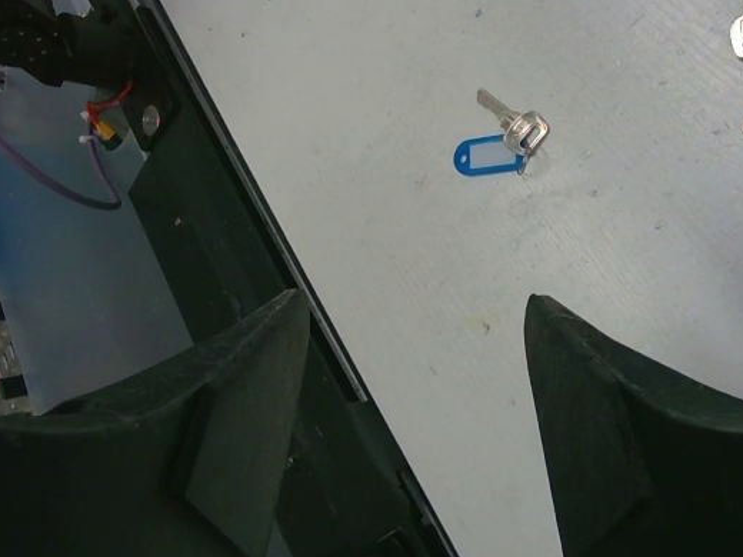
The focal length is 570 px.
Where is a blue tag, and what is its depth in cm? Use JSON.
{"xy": [479, 156], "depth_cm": 33.8}
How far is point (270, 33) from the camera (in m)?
0.450
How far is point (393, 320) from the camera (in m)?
0.380
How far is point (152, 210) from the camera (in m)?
0.550
